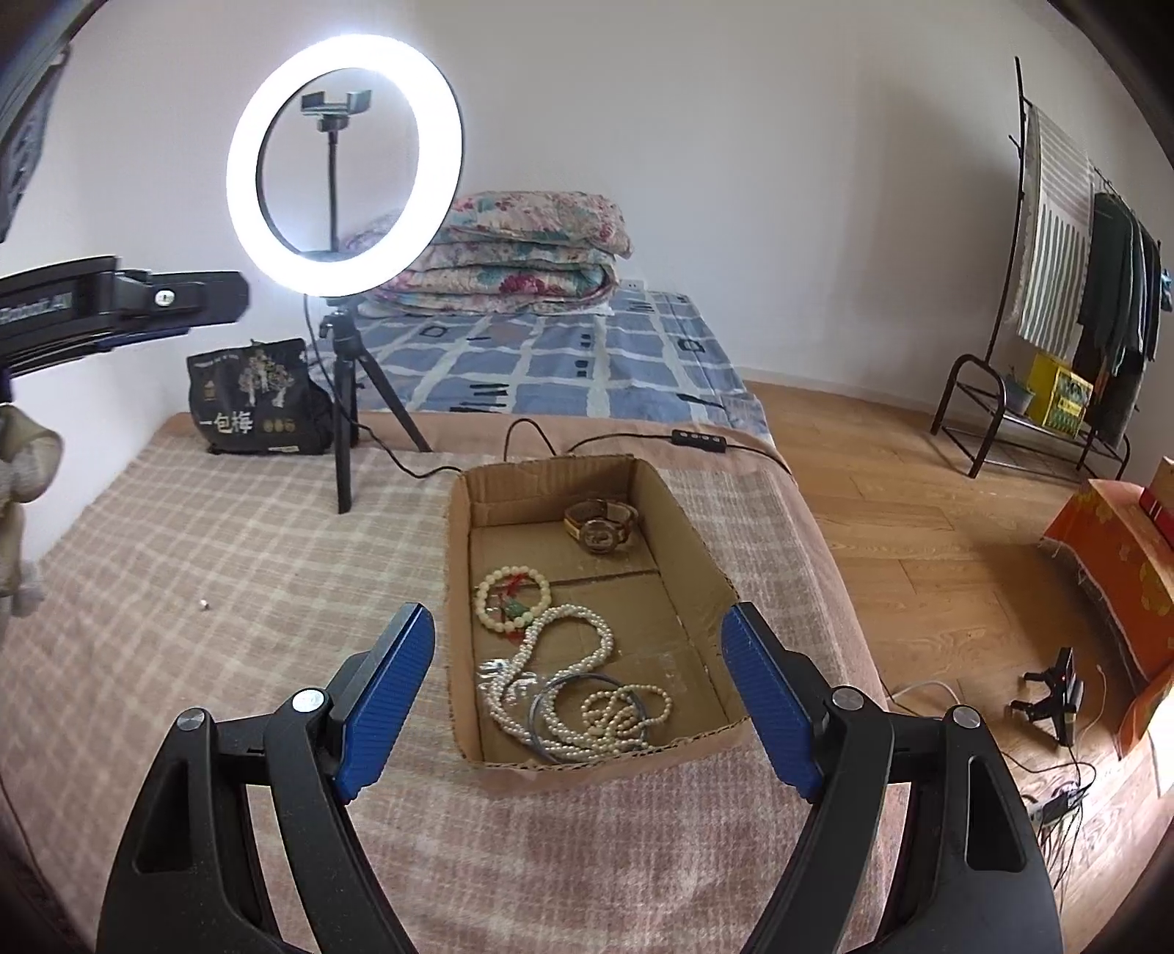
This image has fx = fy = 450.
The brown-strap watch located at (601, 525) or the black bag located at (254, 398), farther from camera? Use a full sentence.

In this photo, of the brown-strap watch located at (601, 525) and the black bag located at (254, 398), the more distant one is the black bag.

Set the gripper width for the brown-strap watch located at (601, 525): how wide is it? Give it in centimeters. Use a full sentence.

The physical width of the brown-strap watch located at (601, 525) comes out to 5.7 cm.

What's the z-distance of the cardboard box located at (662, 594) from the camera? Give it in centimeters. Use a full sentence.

The cardboard box located at (662, 594) lies at roughly 34.5 cm from the camera.

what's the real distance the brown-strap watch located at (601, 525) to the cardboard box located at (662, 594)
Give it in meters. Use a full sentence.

Measured point to point, the brown-strap watch located at (601, 525) and the cardboard box located at (662, 594) are 0.075 m apart.

